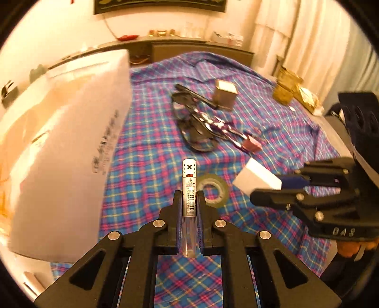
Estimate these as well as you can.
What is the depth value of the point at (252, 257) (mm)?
Roughly 61 millimeters
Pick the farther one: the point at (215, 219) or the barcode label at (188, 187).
The barcode label at (188, 187)
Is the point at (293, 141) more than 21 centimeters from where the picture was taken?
Yes
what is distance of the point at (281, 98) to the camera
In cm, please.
Roughly 36.9 centimeters
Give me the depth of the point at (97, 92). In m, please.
Roughly 0.125 meters
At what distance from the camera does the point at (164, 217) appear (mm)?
Roughly 89 millimeters
